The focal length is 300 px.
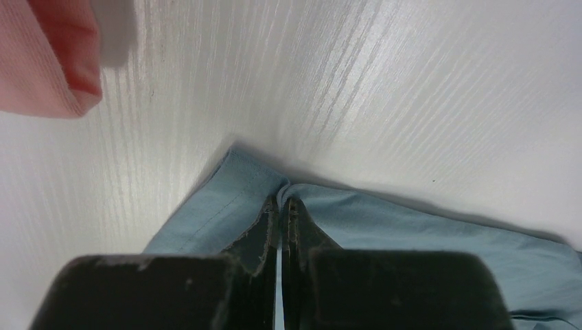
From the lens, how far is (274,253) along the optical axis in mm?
78

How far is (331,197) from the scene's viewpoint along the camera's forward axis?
0.157 meters

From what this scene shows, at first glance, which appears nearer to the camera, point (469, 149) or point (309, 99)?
point (309, 99)

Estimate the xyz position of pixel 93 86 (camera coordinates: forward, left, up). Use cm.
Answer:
(9.3, 6.2, 2.5)

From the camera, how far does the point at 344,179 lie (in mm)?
155

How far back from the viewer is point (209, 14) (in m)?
0.093

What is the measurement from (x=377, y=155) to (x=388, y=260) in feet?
0.385

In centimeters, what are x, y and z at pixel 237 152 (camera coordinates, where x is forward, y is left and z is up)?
(13.5, 2.4, 0.6)

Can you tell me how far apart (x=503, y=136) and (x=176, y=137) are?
15.3cm

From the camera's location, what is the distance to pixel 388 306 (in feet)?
0.098

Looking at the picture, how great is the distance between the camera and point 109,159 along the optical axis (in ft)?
0.434

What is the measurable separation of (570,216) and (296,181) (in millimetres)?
200

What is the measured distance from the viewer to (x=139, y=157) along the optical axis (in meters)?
0.133

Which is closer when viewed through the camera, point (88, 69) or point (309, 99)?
point (88, 69)

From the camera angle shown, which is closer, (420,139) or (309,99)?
(309,99)

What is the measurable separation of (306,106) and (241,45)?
35 millimetres

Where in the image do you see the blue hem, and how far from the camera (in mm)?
(226, 199), 154 mm

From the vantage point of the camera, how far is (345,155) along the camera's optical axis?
14.3cm
